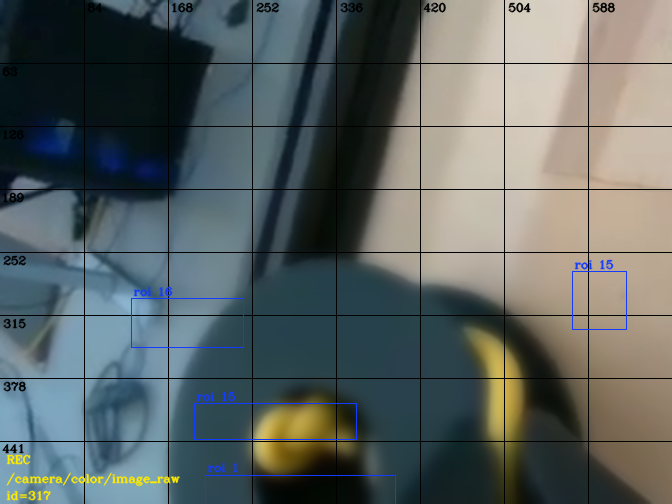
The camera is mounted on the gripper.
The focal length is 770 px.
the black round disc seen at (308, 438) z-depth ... 11.3 centimetres
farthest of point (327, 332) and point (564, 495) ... Point (327, 332)
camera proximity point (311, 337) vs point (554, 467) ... Point (554, 467)
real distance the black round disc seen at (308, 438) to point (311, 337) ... 1.5 centimetres
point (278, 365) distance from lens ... 11.9 centimetres
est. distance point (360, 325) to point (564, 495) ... 4.5 centimetres
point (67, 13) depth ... 209.7 centimetres
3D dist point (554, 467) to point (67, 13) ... 222.1 centimetres
